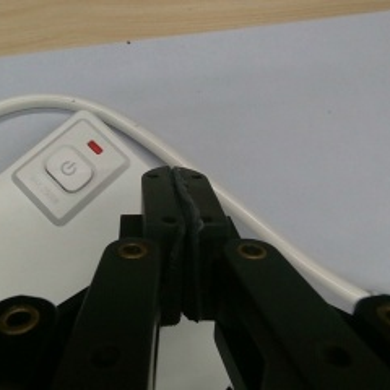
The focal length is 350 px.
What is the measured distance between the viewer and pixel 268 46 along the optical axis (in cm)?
20.6

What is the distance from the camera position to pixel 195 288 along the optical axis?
0.081m

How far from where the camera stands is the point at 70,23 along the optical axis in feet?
0.688

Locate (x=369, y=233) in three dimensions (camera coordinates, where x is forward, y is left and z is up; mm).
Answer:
(179, -82, -18)

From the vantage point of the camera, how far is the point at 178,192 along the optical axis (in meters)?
0.096

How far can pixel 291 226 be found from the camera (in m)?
0.172

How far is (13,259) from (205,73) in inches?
5.25

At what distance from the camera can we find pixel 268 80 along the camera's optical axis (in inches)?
7.77

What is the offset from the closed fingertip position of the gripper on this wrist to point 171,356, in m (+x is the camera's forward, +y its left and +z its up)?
(0.008, 0.003, -0.053)

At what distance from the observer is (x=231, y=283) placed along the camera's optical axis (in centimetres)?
7.1

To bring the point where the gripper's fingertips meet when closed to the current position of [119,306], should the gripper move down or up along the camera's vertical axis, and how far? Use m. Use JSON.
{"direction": "down", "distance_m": 0.016}

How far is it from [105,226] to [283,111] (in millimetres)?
116

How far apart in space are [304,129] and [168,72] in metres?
0.077

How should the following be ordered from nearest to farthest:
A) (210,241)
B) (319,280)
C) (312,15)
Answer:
1. (210,241)
2. (319,280)
3. (312,15)

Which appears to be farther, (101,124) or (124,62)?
(124,62)

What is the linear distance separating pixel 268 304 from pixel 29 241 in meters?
0.094

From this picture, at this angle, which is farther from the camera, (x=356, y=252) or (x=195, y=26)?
(x=195, y=26)

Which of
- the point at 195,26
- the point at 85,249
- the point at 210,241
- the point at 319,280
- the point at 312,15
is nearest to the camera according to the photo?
the point at 210,241

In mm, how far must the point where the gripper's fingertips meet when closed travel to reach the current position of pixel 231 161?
71

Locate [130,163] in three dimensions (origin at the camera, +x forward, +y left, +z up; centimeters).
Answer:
(13.9, 2.6, 1.3)

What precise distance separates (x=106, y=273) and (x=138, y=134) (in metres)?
0.108

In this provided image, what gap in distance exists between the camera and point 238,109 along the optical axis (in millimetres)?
187

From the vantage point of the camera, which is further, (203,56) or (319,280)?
(203,56)

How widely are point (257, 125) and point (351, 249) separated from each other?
0.074 m

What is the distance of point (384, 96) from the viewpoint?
0.209m

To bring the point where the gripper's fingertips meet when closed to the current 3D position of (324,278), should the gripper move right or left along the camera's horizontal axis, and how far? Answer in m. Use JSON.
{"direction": "right", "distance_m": 0.056}

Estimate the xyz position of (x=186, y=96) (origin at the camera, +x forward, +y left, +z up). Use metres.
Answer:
(0.184, 0.005, 0.051)
